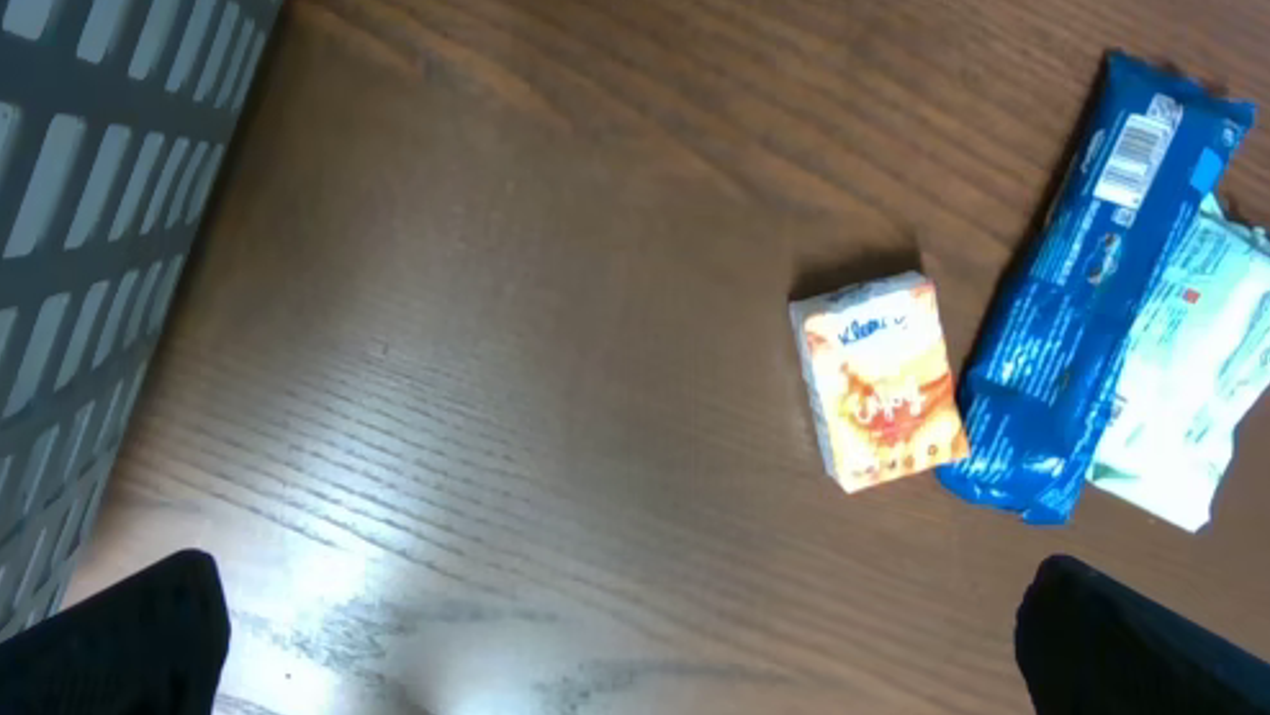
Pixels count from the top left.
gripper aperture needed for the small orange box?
55 mm
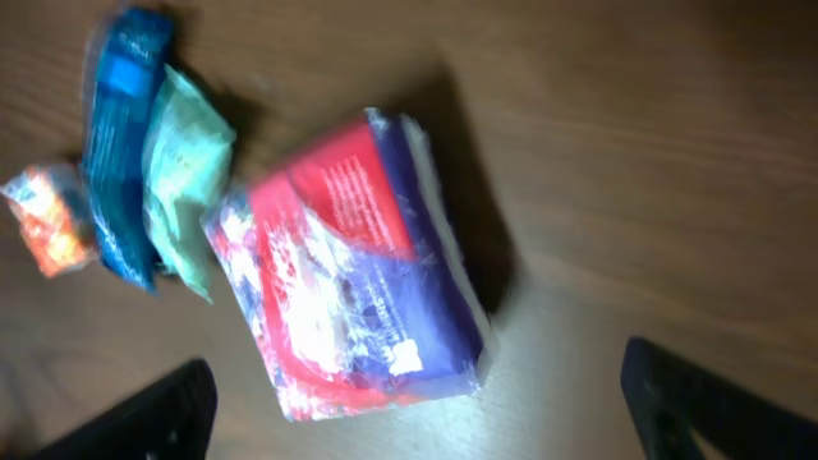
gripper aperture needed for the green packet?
48 mm
